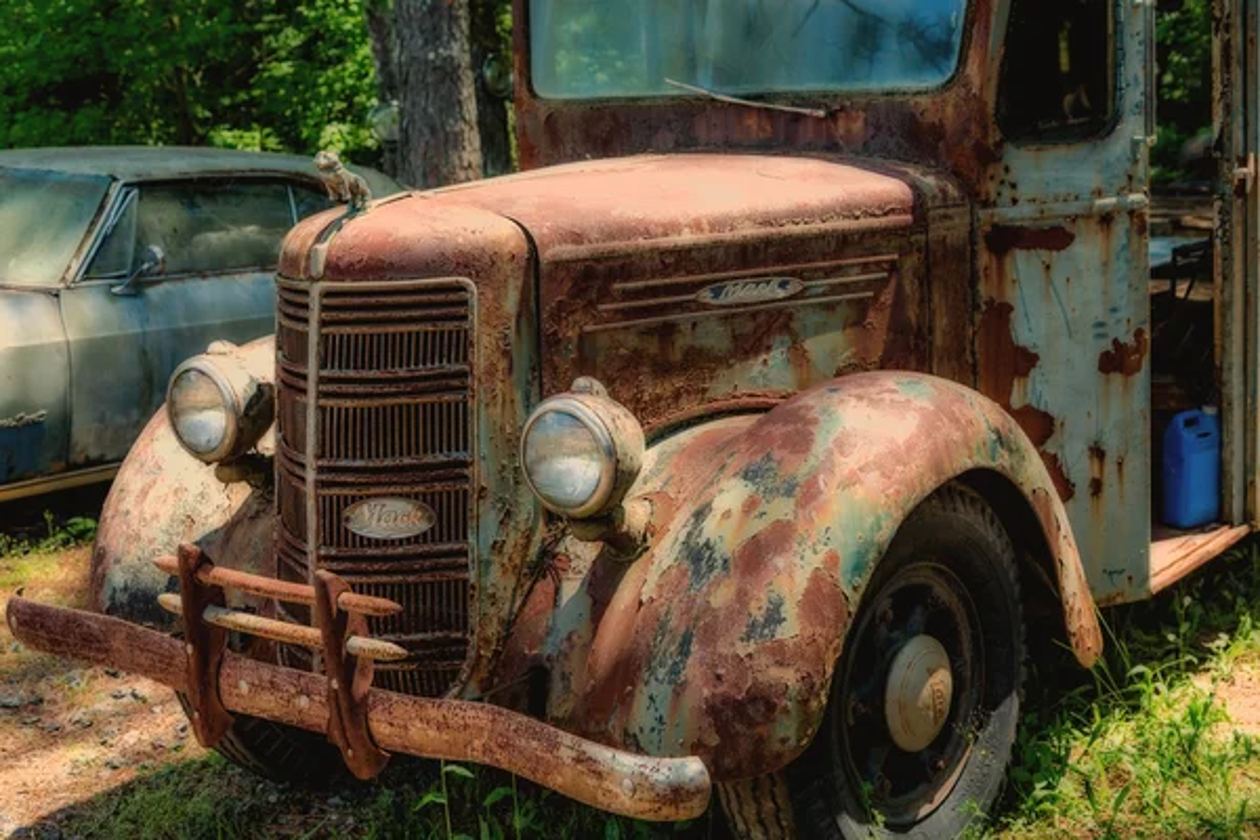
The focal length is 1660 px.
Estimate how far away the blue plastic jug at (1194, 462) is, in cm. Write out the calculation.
Edges: (1191, 410), (1190, 529)
True span ≈ 35.6 cm
Apparent span = √((1191 − 1190)² + (529 − 410)²) = 119 px
Depth = focal length × true span / apparent span = 1660 × 35.6 / 119 = 496.6 cm
